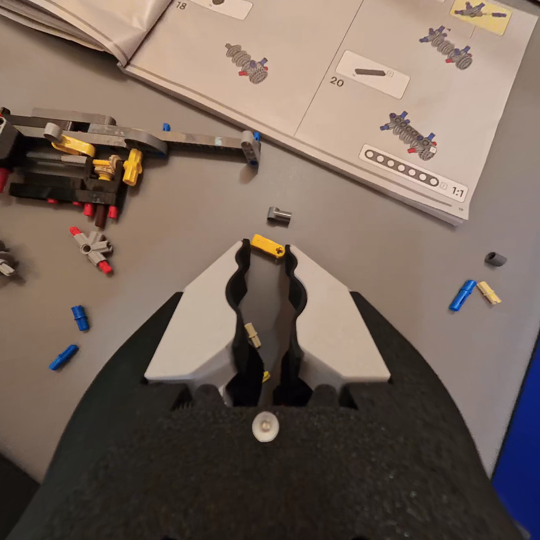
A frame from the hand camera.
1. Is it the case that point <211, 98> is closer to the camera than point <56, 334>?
no
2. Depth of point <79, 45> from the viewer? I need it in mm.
roughly 173 mm
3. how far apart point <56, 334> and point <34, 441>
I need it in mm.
roughly 60 mm
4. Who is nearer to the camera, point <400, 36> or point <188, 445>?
point <188, 445>
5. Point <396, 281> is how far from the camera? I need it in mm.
roughly 154 mm
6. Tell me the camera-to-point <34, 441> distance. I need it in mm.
roughly 132 mm
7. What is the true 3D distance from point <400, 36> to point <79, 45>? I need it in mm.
roughly 248 mm
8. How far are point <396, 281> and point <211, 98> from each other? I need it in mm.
roughly 184 mm
